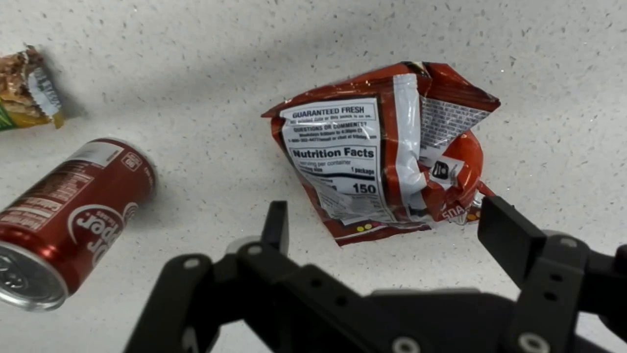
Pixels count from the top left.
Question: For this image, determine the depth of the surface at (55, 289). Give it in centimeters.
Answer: The surface at (55, 289) sits about 19.1 centimeters away.

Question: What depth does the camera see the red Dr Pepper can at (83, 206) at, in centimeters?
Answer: The depth is 20.5 centimeters.

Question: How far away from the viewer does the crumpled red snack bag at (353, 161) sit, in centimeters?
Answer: The depth is 18.9 centimeters.

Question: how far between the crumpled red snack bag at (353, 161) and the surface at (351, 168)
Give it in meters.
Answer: approx 0.004 meters

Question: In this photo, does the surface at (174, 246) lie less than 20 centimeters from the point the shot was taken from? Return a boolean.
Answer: False

